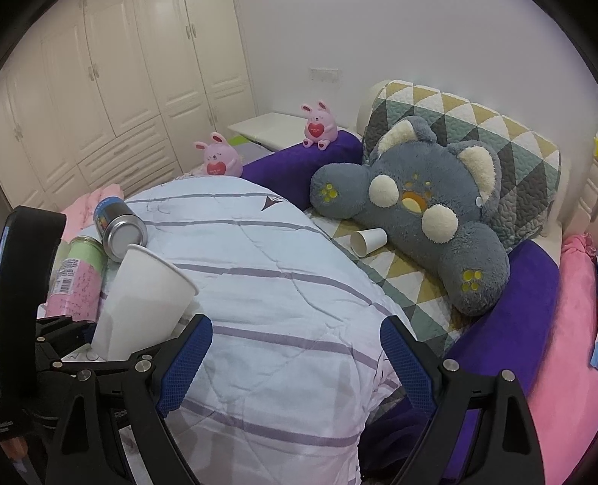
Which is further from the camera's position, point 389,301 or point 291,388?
point 389,301

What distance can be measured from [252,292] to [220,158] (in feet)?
1.617

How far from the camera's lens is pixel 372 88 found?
0.710 meters

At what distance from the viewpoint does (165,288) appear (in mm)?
149

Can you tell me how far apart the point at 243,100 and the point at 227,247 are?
1.972 meters

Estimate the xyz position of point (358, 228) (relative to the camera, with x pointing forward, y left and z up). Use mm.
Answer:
(698, -182, 44)

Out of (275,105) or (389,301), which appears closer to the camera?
(389,301)

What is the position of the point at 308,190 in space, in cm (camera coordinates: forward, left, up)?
(73.6, -3.2, 16.6)

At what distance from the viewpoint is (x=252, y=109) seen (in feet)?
5.943

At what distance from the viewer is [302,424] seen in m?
0.116

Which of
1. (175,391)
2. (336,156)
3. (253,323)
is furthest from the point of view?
(336,156)

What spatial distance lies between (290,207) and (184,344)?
21.7cm

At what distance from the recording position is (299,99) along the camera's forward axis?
1.309m

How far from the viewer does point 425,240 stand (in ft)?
1.708

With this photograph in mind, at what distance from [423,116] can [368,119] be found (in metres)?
0.215

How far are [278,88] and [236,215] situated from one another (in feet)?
5.097

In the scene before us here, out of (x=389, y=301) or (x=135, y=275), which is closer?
(x=135, y=275)

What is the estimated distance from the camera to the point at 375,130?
0.712m

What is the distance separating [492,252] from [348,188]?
426mm

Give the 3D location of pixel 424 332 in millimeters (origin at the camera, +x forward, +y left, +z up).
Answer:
(450, -289, -200)

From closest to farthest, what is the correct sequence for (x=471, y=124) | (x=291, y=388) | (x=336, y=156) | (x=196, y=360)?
(x=196, y=360)
(x=291, y=388)
(x=471, y=124)
(x=336, y=156)

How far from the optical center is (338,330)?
0.539 feet

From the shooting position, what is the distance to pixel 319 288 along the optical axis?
7.52 inches
